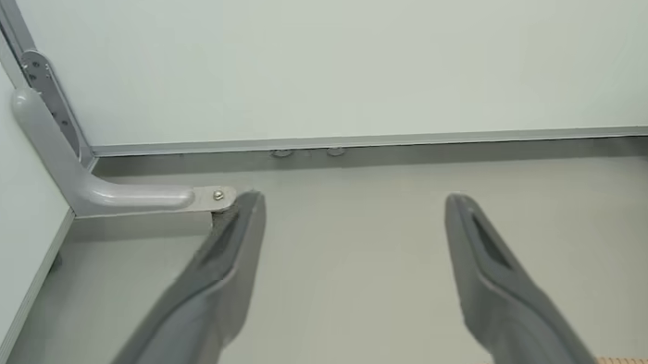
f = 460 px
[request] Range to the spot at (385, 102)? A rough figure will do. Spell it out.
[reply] twenty-six inches
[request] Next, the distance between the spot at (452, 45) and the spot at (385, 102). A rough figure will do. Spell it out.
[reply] five inches
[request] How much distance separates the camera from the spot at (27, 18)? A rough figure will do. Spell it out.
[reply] twenty-two inches
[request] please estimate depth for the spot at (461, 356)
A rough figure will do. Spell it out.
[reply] twenty-one inches
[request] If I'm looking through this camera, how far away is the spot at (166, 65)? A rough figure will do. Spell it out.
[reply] twenty-four inches
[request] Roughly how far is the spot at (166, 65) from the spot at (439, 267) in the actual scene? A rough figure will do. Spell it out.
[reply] eighteen inches
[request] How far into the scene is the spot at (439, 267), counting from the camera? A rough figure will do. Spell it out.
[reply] twenty-four inches
